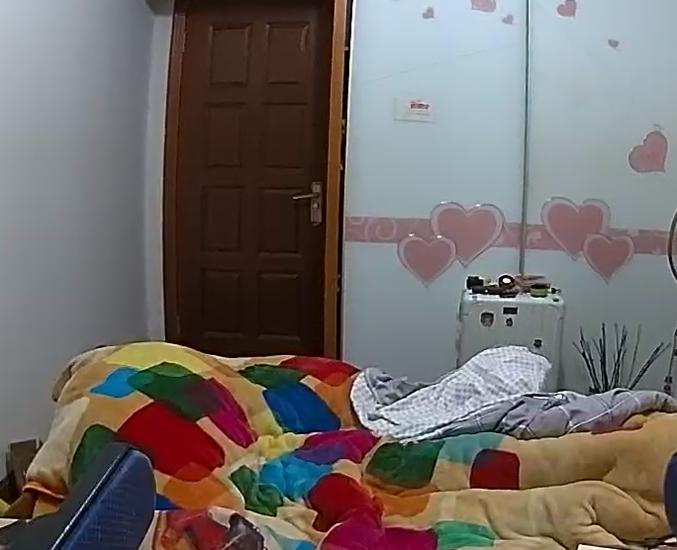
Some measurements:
**Question:** Find a colourful patchwork blanket. Give the pixel, then the depth in feet.
**Answer:** [369, 451], 3 ft

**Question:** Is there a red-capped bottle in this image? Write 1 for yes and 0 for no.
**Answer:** 0

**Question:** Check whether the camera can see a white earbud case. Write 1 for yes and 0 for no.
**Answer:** 0

